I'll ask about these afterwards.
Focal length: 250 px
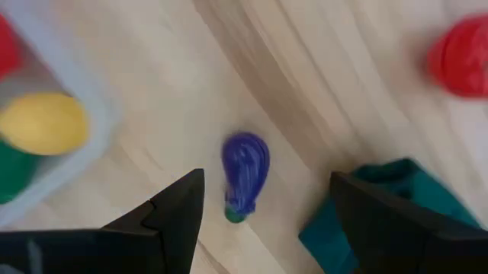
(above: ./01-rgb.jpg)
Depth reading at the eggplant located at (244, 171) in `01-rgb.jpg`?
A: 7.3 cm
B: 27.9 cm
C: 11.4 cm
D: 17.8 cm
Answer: D
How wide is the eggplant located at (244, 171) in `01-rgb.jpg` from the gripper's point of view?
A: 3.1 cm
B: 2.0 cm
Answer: A
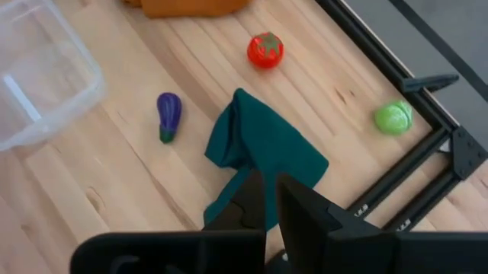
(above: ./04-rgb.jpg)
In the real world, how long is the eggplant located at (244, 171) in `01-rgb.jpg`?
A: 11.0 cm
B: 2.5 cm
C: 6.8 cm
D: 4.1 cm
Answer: C
